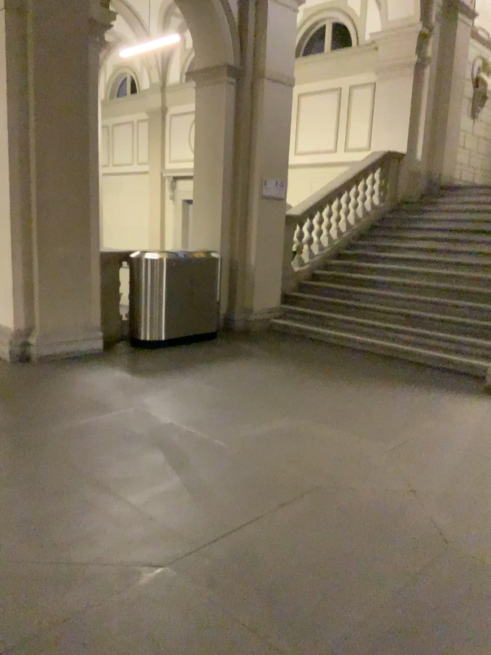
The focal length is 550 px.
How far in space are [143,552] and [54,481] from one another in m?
0.82

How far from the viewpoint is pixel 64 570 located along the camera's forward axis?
2.13 metres

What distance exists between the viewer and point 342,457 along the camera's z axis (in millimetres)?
3299

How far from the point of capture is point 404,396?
4.48 meters

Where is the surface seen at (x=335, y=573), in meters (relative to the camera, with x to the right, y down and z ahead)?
(0.36, 1.01, 2.19)

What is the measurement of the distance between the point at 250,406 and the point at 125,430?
995mm

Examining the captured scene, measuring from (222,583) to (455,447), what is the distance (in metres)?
2.01

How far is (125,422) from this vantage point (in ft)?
12.1

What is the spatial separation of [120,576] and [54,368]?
3057mm

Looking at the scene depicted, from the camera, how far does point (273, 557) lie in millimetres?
2271

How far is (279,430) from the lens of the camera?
3.70 m

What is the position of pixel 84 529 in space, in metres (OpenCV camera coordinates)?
(-0.71, 0.93, 2.41)

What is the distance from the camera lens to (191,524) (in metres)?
2.50

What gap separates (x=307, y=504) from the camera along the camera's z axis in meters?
2.73

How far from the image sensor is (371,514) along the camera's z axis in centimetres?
266

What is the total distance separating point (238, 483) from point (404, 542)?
898mm

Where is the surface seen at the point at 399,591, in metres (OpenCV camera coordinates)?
(0.60, 1.04, 2.11)
